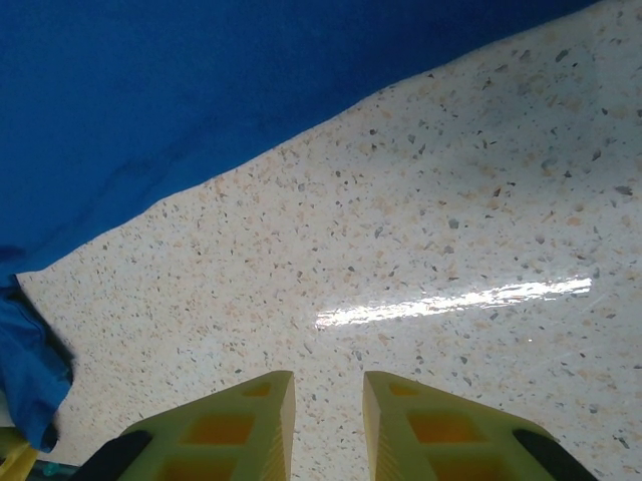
The range from the camera to the blue hem located at (202, 90) is 163 mm.
The range from the camera to point (572, 26) is 107 mm.
The range from the camera to point (429, 423) is 71 mm.
The range from the camera to point (219, 166) is 176 mm.
The range from the camera to point (0, 172) is 243 mm.
The range from the camera to point (307, 43) is 138 mm.
Comparing how far point (572, 169) and point (340, 111) are from the camera, the nearer is point (572, 169).
In the real scene, point (0, 172) and the blue hem located at (202, 90) are separated by 172 mm, point to point.
